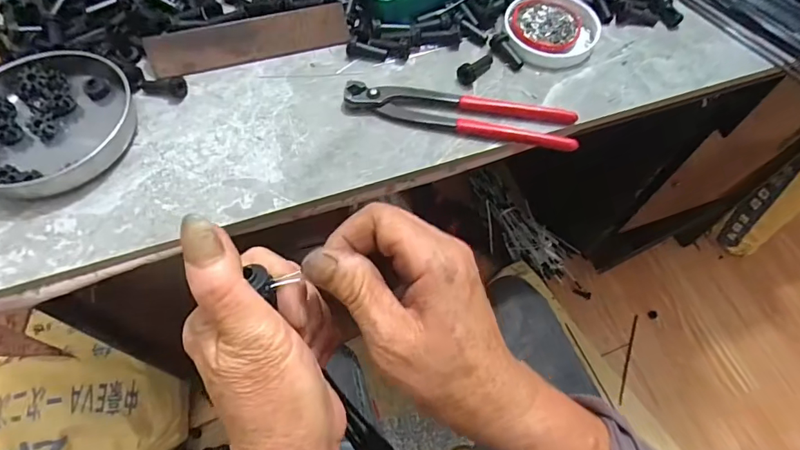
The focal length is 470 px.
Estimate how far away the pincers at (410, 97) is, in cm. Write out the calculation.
Opposite edges: (344, 105), (577, 140)
Real size ≈ 20.2 cm
Size in the image = √((577 - 344)² + (140 - 105)²) = 236 px
Depth = focal length × real size / size in the image = 470 × 20.2 / 236 = 40.2 cm
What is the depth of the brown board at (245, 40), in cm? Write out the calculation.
Opposite edges: (146, 59), (345, 23)
Real size ≈ 18.9 cm
Size in the image = √((345 - 146)² + (59 - 23)²) = 202 px
Depth = focal length × real size / size in the image = 470 × 18.9 / 202 = 44.0 cm
